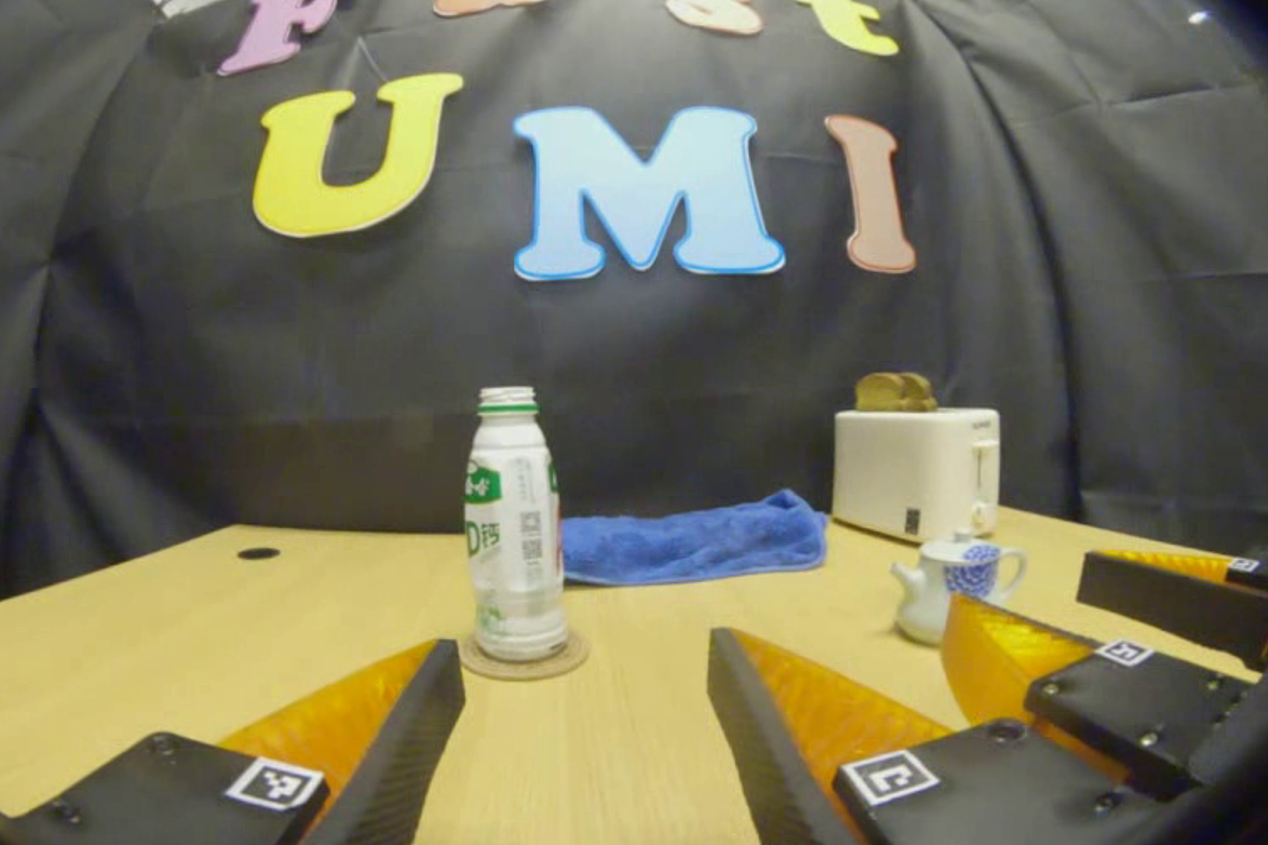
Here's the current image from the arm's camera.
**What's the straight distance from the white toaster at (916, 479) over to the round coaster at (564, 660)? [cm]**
They're about 46.5cm apart.

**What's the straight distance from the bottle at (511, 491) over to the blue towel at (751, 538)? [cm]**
They're about 34.7cm apart.

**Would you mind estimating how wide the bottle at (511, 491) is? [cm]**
About 6.3cm across.

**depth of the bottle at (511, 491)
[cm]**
It's 34.8cm away.

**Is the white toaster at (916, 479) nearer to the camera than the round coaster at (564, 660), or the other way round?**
It's the round coaster.

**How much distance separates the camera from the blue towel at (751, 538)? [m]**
0.580m, roughly.

